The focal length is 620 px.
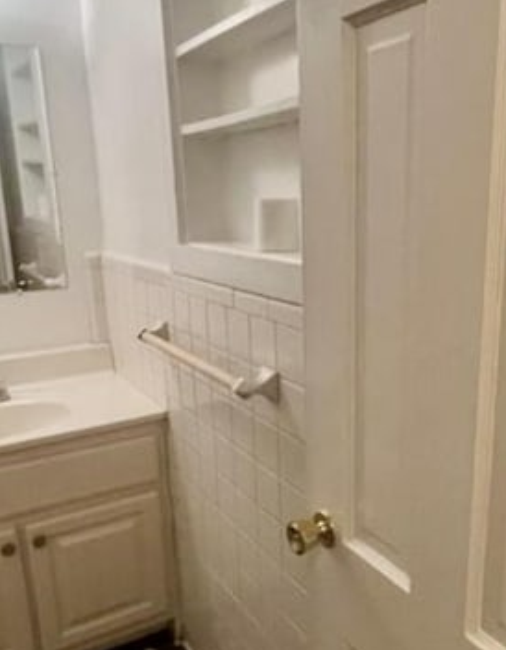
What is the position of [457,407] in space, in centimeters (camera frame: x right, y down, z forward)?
(22, 9, 63)

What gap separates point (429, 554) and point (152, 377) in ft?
4.24

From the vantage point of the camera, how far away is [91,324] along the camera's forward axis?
7.13 ft

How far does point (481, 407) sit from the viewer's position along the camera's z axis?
1.99 ft

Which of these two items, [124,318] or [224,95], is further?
[124,318]

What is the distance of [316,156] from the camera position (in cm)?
80

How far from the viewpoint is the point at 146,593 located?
1899 millimetres

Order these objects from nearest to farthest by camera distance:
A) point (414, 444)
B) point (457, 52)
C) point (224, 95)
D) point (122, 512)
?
point (457, 52)
point (414, 444)
point (224, 95)
point (122, 512)

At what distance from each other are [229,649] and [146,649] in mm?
453

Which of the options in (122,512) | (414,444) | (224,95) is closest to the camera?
(414,444)

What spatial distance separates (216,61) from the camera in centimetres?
150

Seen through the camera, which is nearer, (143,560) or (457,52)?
(457,52)

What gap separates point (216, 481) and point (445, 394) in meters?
0.99

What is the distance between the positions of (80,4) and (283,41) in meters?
1.00

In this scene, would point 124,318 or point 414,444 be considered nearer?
point 414,444

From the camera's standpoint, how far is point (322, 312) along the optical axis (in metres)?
0.84

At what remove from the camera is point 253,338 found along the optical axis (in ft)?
4.11

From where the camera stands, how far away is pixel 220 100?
1510 millimetres

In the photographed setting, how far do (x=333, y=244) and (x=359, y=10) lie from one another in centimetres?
26

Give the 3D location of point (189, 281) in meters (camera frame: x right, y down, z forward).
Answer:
(-0.15, -0.10, 1.52)

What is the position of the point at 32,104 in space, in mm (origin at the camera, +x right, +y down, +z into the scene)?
(-675, -676, 2022)

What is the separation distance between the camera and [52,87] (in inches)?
80.0

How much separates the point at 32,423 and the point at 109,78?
3.47ft
